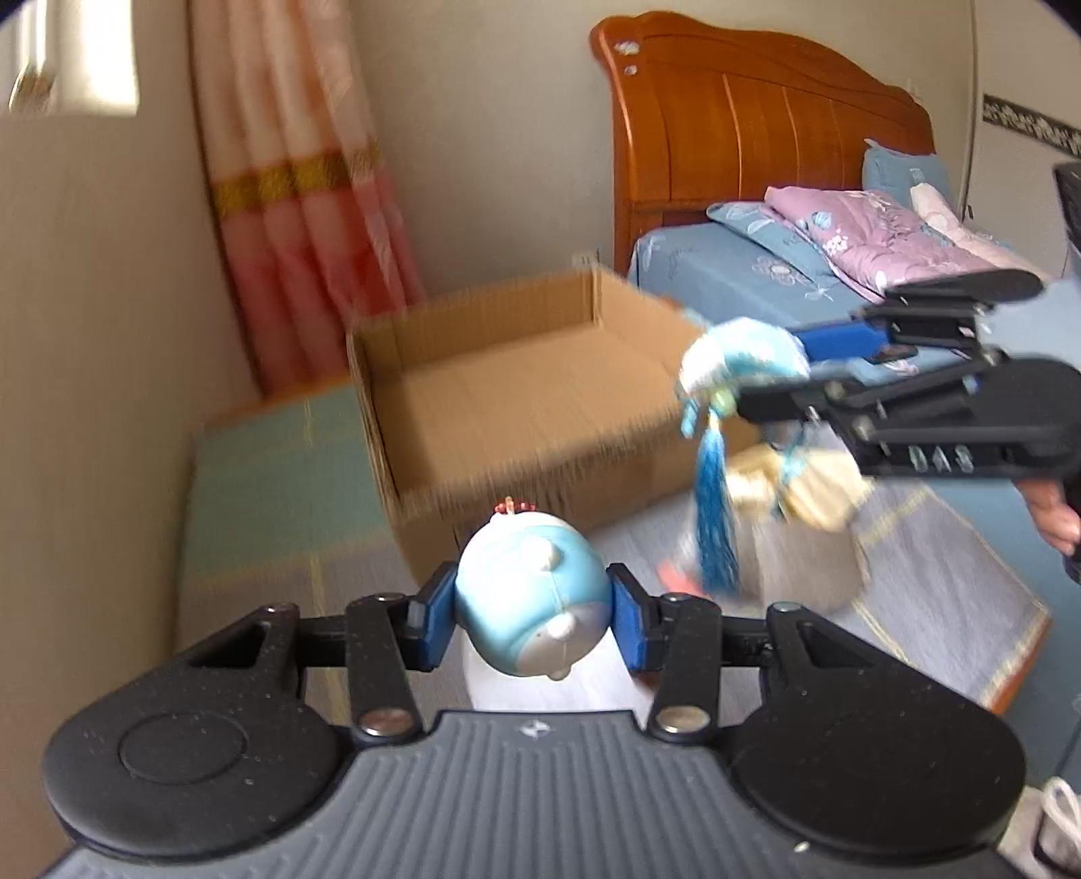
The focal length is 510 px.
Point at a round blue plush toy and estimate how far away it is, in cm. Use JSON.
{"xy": [531, 596], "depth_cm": 11.7}
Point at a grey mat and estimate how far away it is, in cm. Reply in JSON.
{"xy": [946, 575], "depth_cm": 25.6}
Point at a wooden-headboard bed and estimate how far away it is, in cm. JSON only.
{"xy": [756, 141], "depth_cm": 115.0}
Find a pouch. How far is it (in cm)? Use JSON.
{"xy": [740, 352], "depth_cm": 18.2}
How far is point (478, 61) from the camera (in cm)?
94.9
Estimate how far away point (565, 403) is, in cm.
40.2
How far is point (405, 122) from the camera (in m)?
0.98
